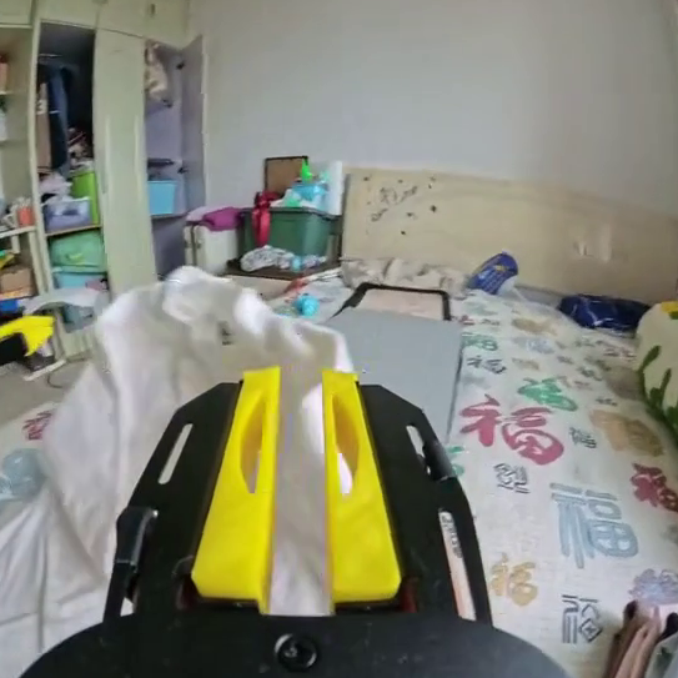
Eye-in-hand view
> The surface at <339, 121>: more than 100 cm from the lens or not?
Yes
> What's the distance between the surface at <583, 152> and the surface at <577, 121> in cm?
The estimated distance from the surface at <577, 121> to the surface at <583, 152> is 22 cm.
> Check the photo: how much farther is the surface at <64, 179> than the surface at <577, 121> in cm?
In this image, the surface at <64, 179> is behind the surface at <577, 121> by roughly 41 cm.
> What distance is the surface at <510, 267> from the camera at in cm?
The surface at <510, 267> is at a depth of 214 cm.
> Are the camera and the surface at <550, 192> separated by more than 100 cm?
Yes
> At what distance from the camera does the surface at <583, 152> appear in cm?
Looking through the camera, the surface at <583, 152> is about 187 cm away.
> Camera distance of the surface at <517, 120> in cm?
In camera coordinates, the surface at <517, 120> has a depth of 199 cm.
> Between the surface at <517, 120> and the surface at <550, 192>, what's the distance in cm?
The actual distance between the surface at <517, 120> and the surface at <550, 192> is close to 53 cm.
